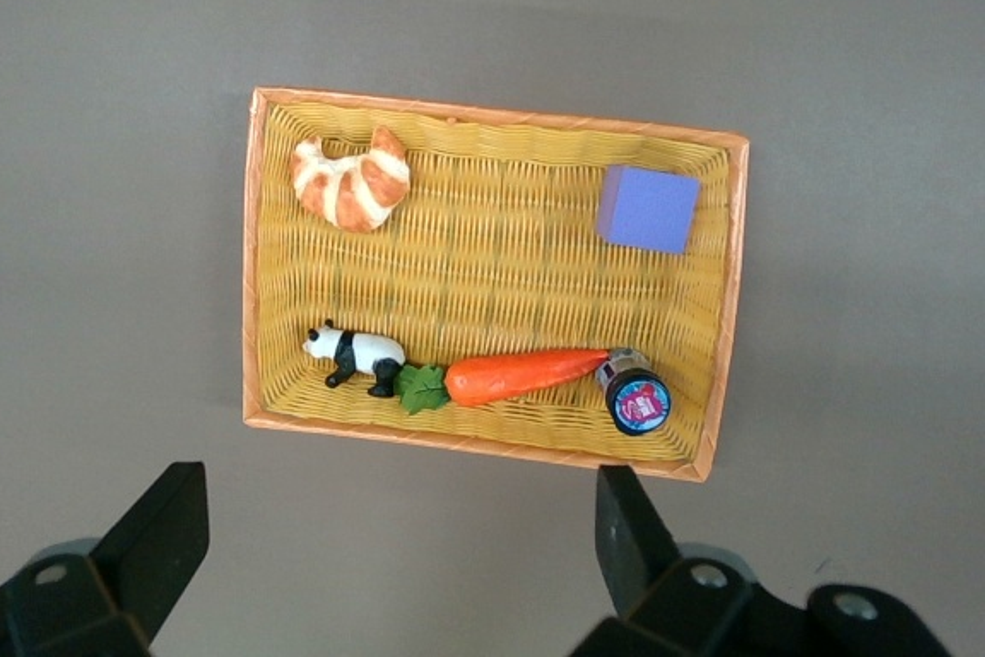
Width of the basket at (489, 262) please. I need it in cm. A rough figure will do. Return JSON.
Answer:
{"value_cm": 28}
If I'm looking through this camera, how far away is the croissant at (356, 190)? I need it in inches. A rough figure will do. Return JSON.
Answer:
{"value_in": 22}
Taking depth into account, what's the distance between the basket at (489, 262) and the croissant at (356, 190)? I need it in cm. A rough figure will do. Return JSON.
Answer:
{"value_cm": 14}
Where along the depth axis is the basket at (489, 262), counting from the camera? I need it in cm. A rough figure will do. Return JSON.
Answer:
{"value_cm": 59}
